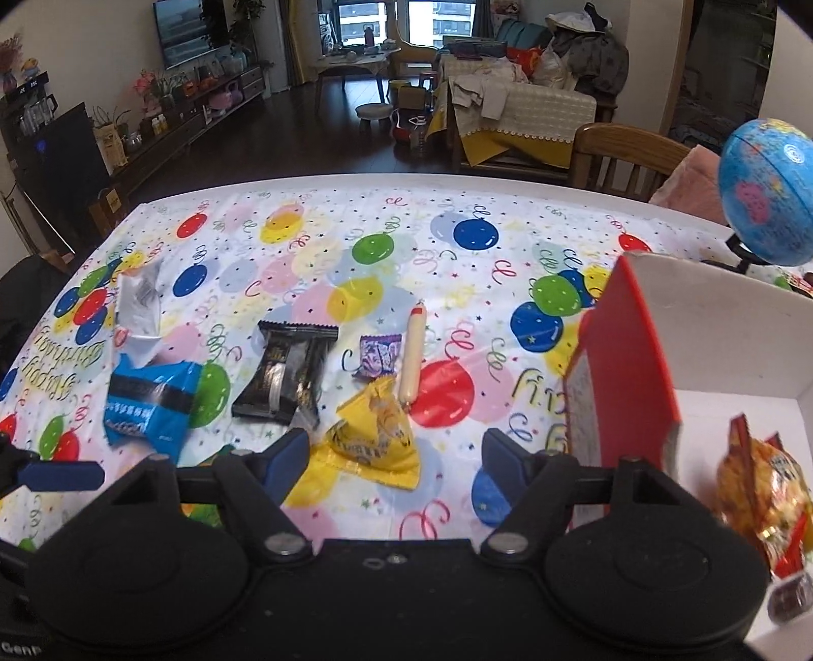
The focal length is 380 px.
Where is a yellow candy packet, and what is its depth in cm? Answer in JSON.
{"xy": [371, 444], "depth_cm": 19.0}
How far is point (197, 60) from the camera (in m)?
2.434
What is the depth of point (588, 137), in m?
0.573
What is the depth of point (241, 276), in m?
0.322
